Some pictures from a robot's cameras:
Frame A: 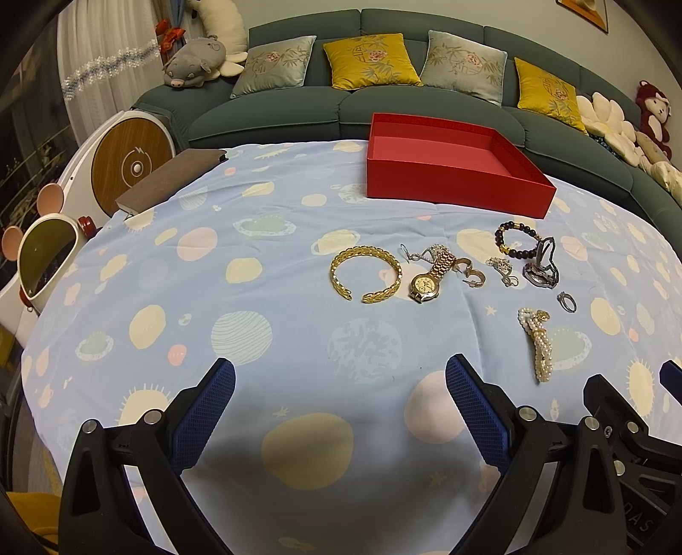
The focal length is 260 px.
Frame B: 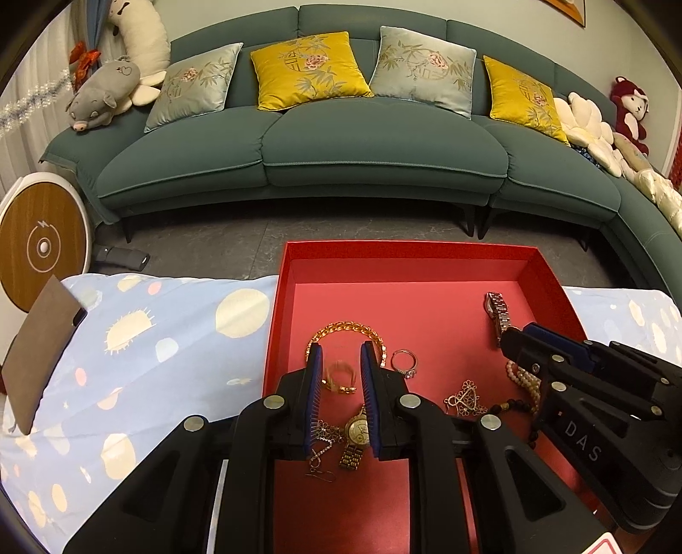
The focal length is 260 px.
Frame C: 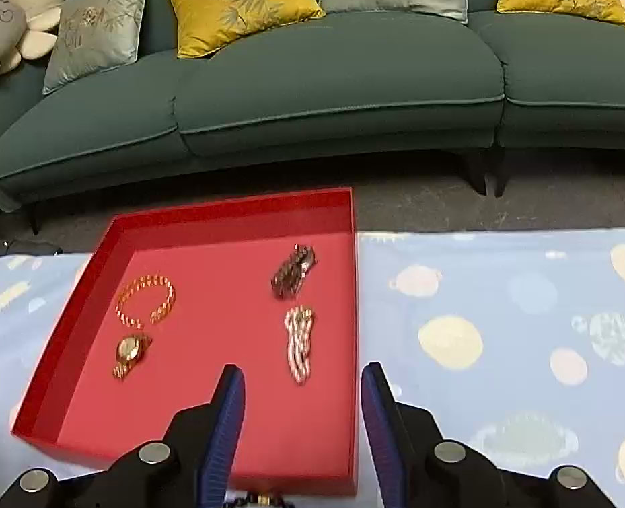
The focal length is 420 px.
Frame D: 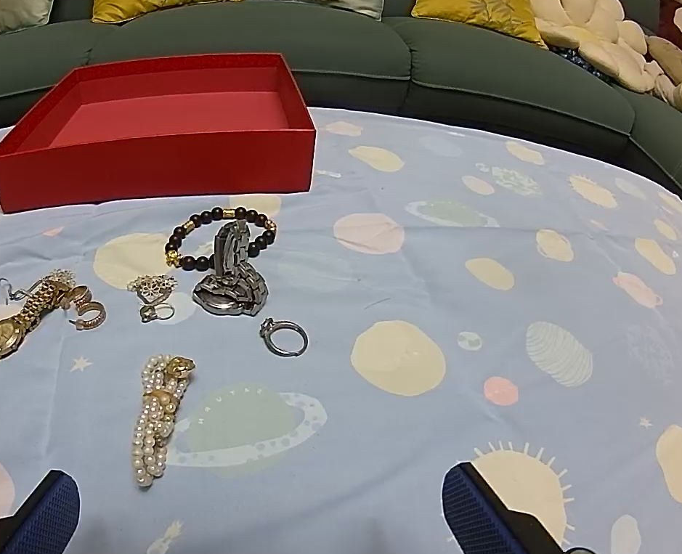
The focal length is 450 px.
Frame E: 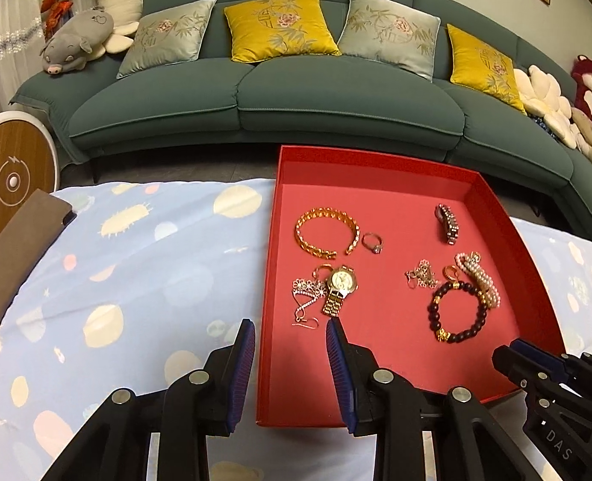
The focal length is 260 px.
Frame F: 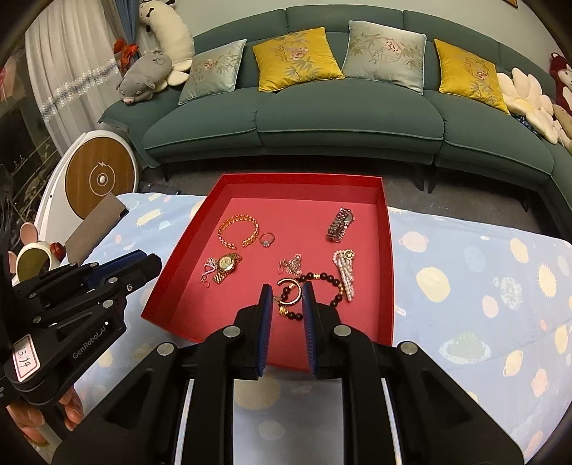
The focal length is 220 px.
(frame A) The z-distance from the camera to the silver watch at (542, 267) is 21.0 cm.
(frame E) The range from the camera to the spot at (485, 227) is 24.9 cm.
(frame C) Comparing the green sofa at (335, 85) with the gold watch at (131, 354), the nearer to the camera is the gold watch.
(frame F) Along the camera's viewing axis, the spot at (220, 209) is 33.4 cm out.
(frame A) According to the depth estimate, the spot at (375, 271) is 22.2 cm from the camera.
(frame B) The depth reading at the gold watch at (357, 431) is 14.5 cm.
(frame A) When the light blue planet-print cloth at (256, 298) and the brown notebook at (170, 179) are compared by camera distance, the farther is the brown notebook.
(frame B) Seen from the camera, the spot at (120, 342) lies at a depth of 18.7 cm.
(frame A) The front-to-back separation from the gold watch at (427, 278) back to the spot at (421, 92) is 62.5 cm.
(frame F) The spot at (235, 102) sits 85.0 cm from the camera.
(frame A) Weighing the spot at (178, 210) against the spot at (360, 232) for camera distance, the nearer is the spot at (360, 232).
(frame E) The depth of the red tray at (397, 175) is 27.7 cm.
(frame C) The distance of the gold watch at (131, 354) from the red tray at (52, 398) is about 7.9 cm.
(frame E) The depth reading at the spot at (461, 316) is 19.1 cm.
